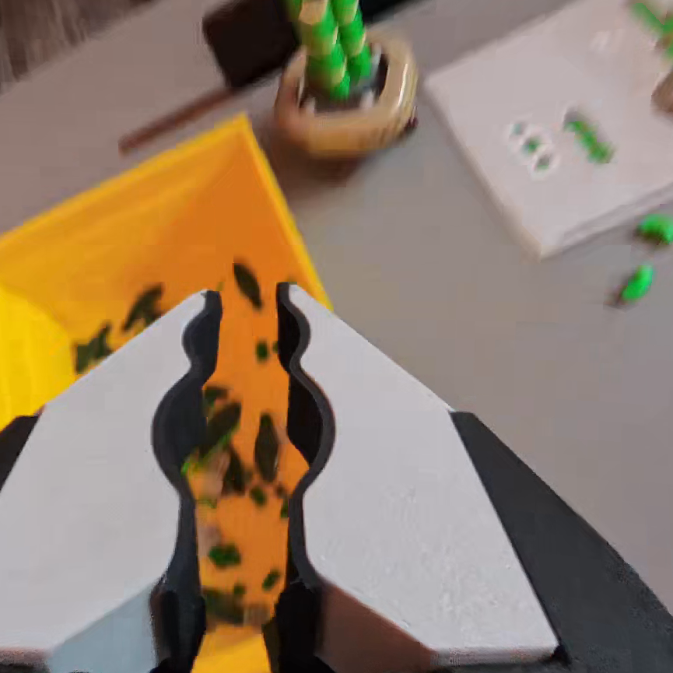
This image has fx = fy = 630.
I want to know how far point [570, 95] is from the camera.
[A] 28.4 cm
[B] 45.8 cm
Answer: B
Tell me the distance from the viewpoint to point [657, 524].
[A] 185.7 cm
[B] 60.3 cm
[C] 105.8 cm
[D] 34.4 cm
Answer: D
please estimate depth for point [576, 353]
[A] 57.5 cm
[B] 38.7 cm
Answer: B
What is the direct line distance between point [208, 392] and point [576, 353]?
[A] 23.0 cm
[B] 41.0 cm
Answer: A
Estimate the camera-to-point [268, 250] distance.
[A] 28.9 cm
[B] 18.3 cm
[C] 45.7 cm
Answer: C
